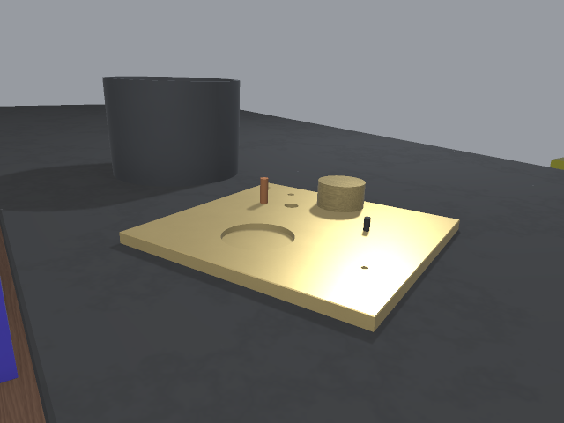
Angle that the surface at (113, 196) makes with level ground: 0°
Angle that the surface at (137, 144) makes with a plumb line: 1°
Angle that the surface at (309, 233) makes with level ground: 0°
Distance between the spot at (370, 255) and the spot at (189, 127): 10 inches
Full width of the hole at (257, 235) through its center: 2 inches
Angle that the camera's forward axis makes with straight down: 72°
